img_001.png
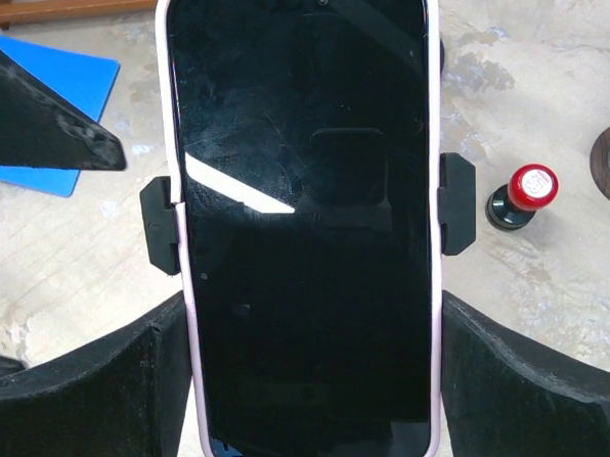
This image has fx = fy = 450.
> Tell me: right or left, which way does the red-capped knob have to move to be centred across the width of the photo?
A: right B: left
B
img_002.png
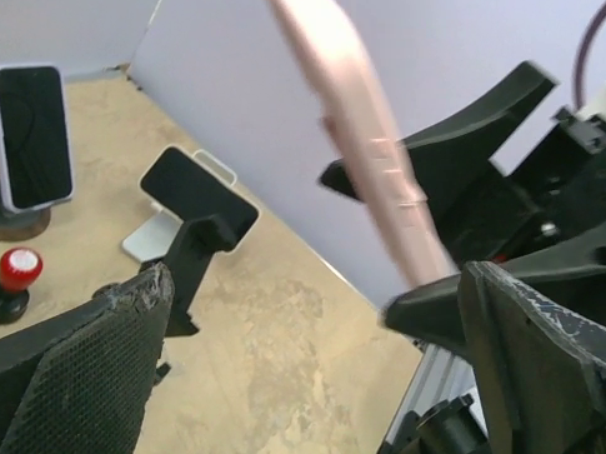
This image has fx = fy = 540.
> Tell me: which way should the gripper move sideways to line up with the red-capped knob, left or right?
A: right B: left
B
